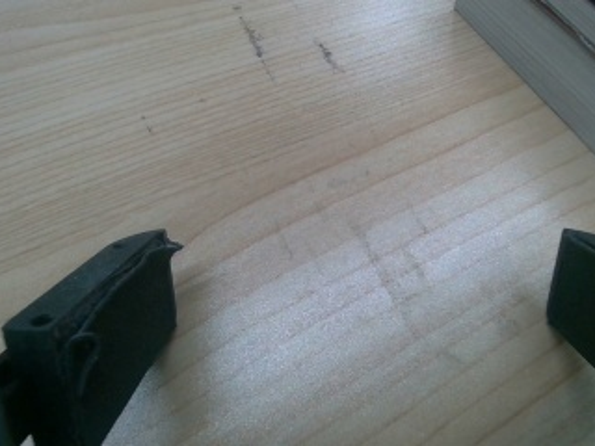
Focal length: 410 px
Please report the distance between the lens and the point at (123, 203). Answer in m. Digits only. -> 0.118
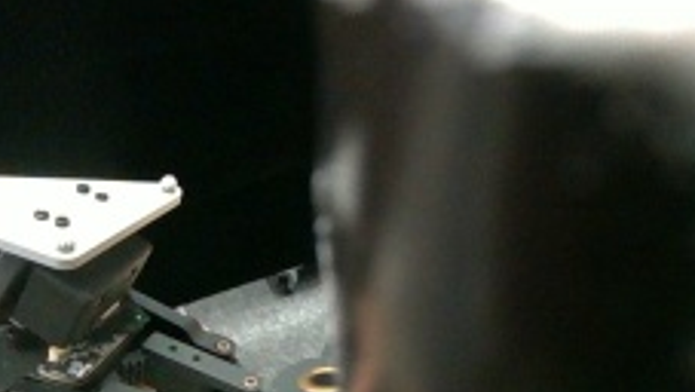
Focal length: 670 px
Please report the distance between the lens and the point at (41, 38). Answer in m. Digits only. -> 1.134
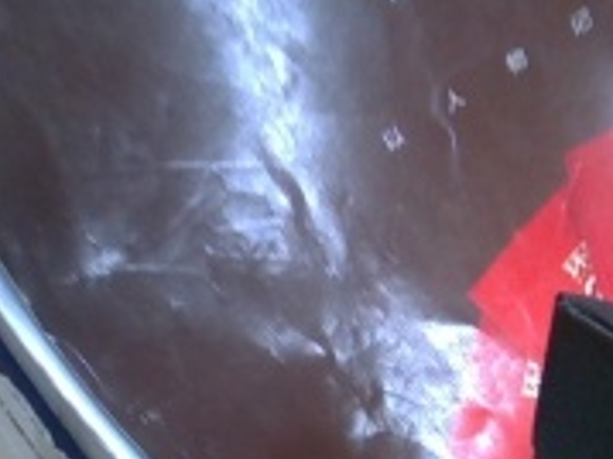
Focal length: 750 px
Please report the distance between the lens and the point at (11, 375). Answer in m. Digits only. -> 0.124
